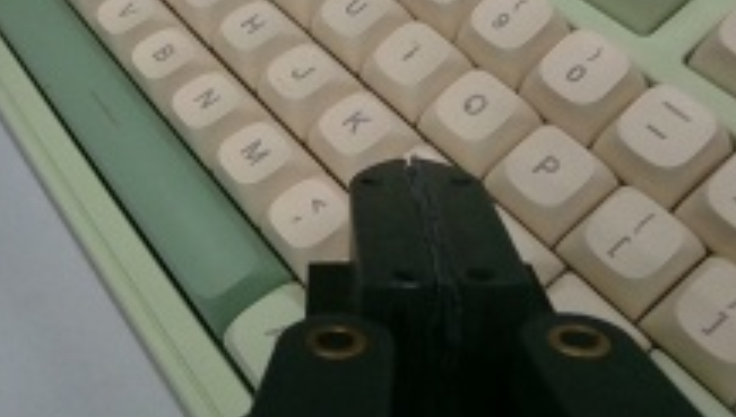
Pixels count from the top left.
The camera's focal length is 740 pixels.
Which is at a greater distance from the camera, the point at [459, 337] or the point at [340, 62]?
point at [340, 62]
In terms of distance from the camera, does the point at [401, 201] exceed the point at [191, 147]?
No
I'd like the distance from the camera to the point at [22, 113]. Give it in cm. Round it. Number only.
17
Estimate the distance from the camera to the point at [388, 5]. Give it in cm. Round it. Number only.
16
Distance, the point at [340, 62] to the point at [22, 113]? Give it in cm. Round it. Number only.
8
I'm wondering how far the point at [459, 337] is from the point at [388, 5]. Give it in cm. Round it. Number only.
10
